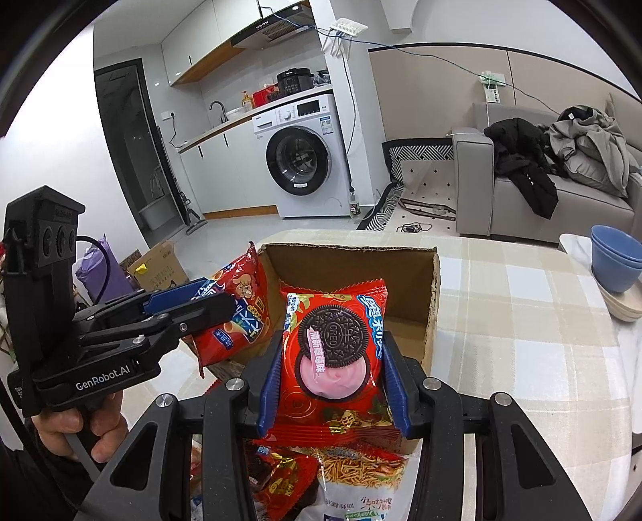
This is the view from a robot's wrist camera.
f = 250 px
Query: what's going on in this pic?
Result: A gripper is holding a red snack packet over an open cardboard box of snacks on a checked tablecloth, with a washing machine and a grey sofa behind.
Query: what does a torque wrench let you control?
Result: How tightly a fastener is turned
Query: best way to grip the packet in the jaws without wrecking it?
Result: Squeeze gently and evenly from both sides so the contents don't get crushed.
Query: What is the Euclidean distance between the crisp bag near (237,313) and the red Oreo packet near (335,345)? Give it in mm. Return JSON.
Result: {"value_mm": 96}
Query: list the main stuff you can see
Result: Grippers, snack packets, cardboard box, table, washing machine, sofa, blue bowl, clothes
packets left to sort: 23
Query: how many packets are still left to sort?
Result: There are 23 packets left to sort.
